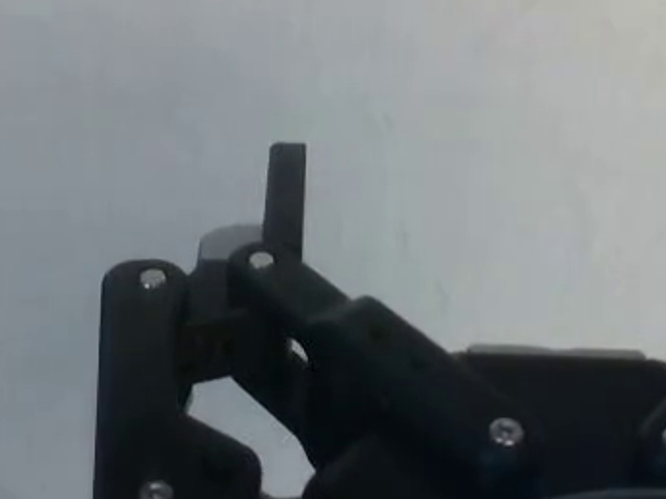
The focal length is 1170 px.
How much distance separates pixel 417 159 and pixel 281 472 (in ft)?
0.687

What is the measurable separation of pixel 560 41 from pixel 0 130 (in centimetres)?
25.3

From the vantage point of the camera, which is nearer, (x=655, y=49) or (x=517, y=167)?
(x=655, y=49)

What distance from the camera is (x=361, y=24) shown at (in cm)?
50.6

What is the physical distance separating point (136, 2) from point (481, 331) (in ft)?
0.740

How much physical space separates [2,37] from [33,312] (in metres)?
0.147

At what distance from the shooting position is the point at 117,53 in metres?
0.523

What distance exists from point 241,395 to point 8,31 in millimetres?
217

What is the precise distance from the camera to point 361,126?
531 millimetres

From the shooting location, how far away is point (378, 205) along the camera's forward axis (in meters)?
0.552

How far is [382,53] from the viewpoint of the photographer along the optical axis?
20.16 inches

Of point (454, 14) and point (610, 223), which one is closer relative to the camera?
point (454, 14)

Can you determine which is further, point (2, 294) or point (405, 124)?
point (2, 294)

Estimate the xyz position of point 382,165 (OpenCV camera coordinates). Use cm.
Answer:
(2.3, -3.8, 54.0)

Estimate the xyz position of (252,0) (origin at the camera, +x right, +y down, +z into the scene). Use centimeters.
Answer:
(-3.3, -10.3, 50.5)

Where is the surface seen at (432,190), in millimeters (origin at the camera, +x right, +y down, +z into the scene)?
(46, -27, 545)

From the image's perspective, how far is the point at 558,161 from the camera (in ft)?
1.745

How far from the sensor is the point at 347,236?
0.563 m

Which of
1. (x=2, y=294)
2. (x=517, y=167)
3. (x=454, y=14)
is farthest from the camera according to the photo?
(x=2, y=294)

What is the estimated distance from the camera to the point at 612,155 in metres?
0.528

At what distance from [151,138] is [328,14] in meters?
0.101

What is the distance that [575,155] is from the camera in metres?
0.529

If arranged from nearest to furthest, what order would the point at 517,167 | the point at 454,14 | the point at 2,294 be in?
the point at 454,14, the point at 517,167, the point at 2,294
